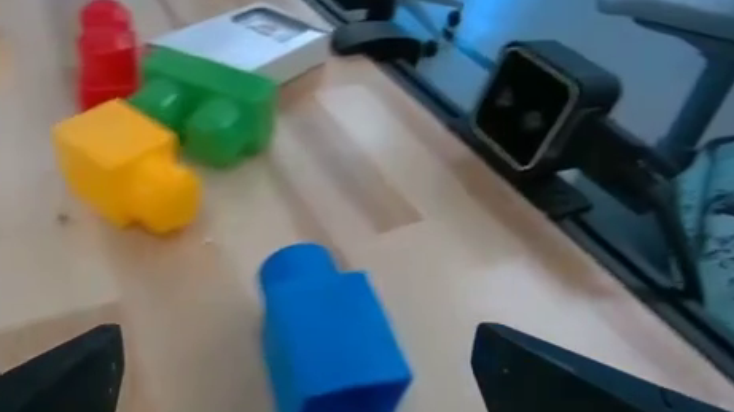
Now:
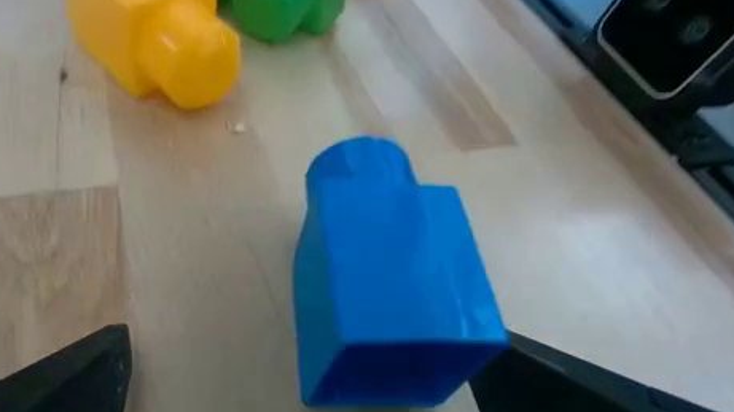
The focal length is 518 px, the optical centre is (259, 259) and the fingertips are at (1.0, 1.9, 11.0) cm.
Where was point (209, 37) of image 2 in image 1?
[175, 182]
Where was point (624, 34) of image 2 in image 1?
[490, 124]
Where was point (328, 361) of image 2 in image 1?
out of view
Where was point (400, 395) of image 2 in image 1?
out of view
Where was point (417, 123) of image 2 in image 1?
[342, 216]
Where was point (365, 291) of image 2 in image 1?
[311, 359]
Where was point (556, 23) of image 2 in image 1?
[446, 115]
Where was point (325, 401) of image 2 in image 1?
out of view
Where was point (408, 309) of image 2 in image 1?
[341, 366]
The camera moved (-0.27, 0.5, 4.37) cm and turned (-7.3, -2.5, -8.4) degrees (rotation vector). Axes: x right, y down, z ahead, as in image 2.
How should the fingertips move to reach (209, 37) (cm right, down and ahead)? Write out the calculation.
Same point in image 1: (175, 182)
Lens distortion: small
Without the rotation = (175, 182) rotated by (7.3, 2.5, 8.4) degrees = (213, 104)
Disparity in y = 104 − 37 = 67 px
Pixels from centre = 104 − 259 = -155 px
Depth = (focal length × move down − pixels from centre × move ahead) / disparity = (518 × 0.5 − (-155) × 4.37) / 67 = (259 − (-677.35)) / 67 = 936.35 / 67 = 14.0 cm
Right of the camera = (x − centre x) × depth / focal length = (209 − 259) × 14.0 / 518 = -1.4 cm
Down from the camera = (y − centre y) × depth / focal length = (37 − 259) × 14.0 / 518 = -6.0 cm
From the fingertips = (right, down, depth) − fingertips = (-1.4, -6.0, 14.0) − (1.0, 1.9, 11.0) = (-2.4, -7.9, 3.0) cm
Would the fingertips close on that exact spot? no
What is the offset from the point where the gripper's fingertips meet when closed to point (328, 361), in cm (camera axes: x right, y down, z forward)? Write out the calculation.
Same point in image 1: out of view, so can't triangulate
Depth ≈ 9.3 cm
Right of the camera = (x − centre x) × depth / focal length = (328 − 259) × 9.3 / 518 = 1.2 cm
Down from the camera = (y − centre y) × depth / focal length = (361 − 259) × 9.3 / 518 = 1.8 cm
From the fingertips = (right, down, depth) − fingertips = (1.2, 1.8, 9.3) − (1.0, 1.9, 11.0) = (0.2, -0.1, -1.7) cm
Would the fingertips close on that exact spot? yes
